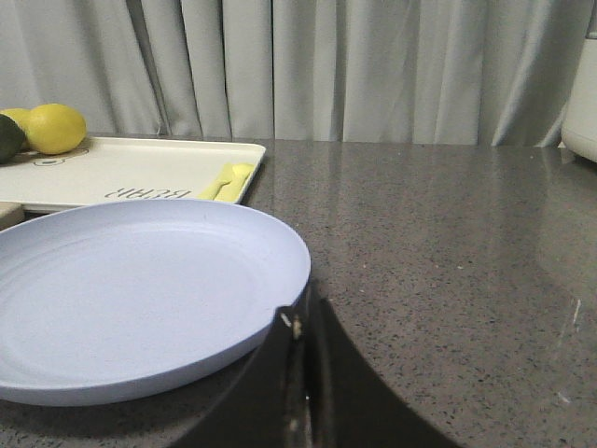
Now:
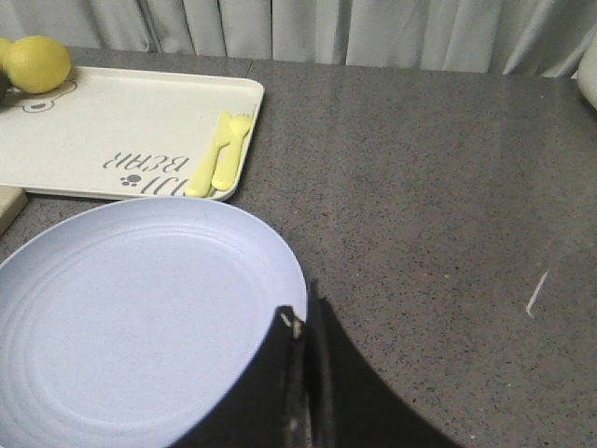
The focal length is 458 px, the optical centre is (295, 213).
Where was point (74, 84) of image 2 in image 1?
[86, 150]
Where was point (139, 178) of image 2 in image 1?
hidden
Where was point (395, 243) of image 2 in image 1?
[402, 245]
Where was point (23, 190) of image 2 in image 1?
[22, 206]
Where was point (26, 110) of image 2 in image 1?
[37, 164]
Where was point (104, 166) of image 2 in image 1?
[106, 196]
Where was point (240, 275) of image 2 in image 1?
[238, 263]
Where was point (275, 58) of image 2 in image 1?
[277, 137]
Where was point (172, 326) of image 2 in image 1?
[162, 302]
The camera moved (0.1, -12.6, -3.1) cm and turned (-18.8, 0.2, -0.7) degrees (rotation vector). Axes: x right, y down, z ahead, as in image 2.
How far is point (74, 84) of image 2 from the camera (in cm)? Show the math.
Match in image 1: (86, 150)
Lens distortion: small
Corrected for the turn = (86, 150) rotated by (18.8, -0.2, 0.7) degrees = (63, -20)
Disparity in y = -20 − 84 = -104 px
Pixels from centre = -20 − 213 = -233 px
Depth = (focal length × move down − pixels from centre × move ahead) / disparity = (458 × (-12.6) − (-233) × (-3.1)) / (-104) = (-5770.8 − 722.3) / (-104) = -6493.1 / (-104) = 62.4 cm
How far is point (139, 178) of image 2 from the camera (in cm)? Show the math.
Match in image 1: hidden, so can't triangulate
Estimated depth ≈ 46.8 cm
